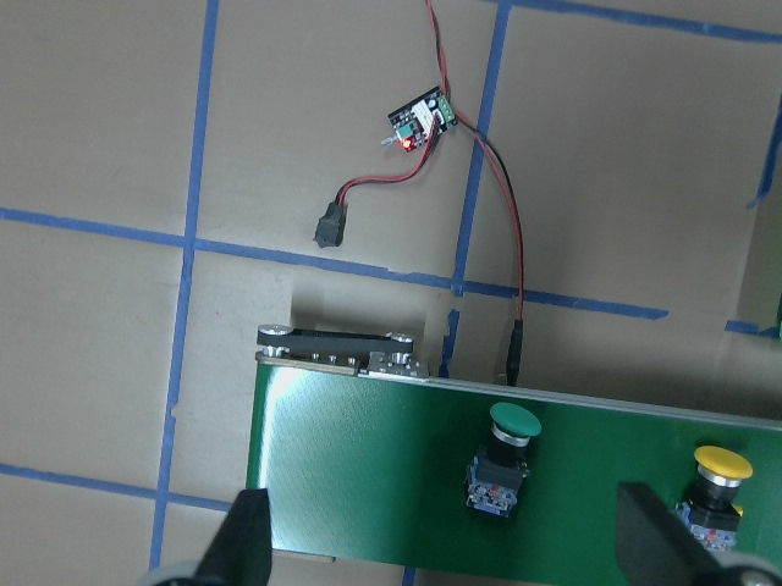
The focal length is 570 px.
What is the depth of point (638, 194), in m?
0.483
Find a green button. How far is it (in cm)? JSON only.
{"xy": [511, 418], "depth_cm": 41.3}
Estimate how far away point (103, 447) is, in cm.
52.7
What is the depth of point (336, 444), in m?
0.436
